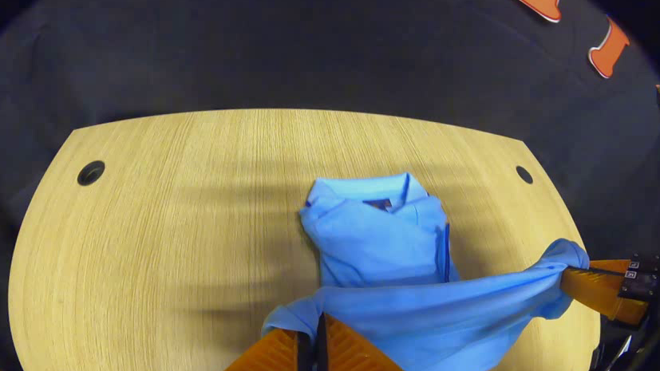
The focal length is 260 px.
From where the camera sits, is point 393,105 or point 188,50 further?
point 393,105

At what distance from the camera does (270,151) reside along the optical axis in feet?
1.24

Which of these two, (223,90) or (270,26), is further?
(223,90)

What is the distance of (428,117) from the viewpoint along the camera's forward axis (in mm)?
494

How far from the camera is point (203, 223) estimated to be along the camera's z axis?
283mm

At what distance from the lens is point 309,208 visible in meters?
0.30

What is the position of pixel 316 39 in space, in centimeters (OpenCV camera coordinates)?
(-1.5, -24.4, 31.7)

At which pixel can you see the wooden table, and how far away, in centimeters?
(153, 254), 24.3 centimeters

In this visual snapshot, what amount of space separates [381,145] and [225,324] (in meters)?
0.38

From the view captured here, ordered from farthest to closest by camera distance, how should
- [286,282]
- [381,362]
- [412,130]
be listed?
[412,130], [286,282], [381,362]

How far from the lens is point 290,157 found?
14.85 inches

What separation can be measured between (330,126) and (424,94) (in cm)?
19.4

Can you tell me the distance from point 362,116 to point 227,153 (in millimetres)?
264

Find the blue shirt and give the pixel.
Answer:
[409,294]

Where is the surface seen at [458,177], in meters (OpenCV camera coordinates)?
(0.233, -0.022, 0.422)

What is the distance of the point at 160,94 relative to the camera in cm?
34.0

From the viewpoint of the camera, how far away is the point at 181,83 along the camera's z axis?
334 millimetres

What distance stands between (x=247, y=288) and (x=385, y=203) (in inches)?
8.33

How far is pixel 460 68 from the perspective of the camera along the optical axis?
1.248 feet
